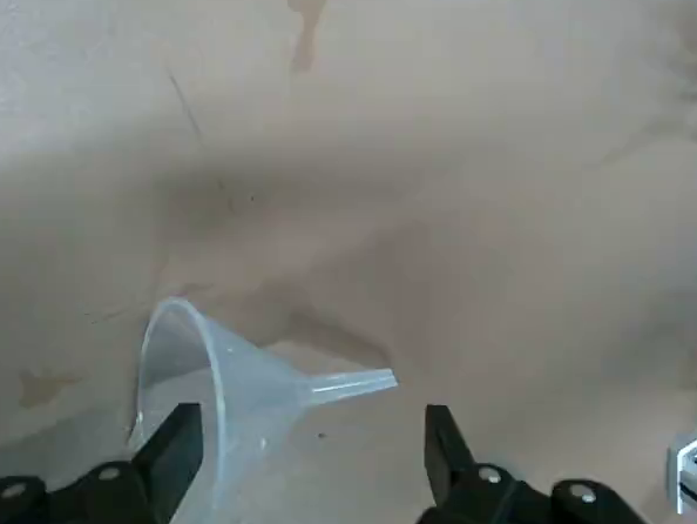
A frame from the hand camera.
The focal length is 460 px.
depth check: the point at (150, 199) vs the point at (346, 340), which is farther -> the point at (346, 340)
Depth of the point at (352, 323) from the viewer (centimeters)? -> roughly 23.8 centimetres
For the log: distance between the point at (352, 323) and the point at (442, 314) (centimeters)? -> roughly 5.5 centimetres
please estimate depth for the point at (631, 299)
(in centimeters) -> roughly 31.1 centimetres
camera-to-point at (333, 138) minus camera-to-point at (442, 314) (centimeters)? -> roughly -5.1 centimetres
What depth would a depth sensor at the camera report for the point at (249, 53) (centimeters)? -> roughly 18.4 centimetres
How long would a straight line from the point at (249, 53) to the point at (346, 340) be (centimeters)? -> roughly 14.3 centimetres
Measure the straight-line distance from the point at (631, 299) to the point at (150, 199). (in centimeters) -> roughly 30.6 centimetres
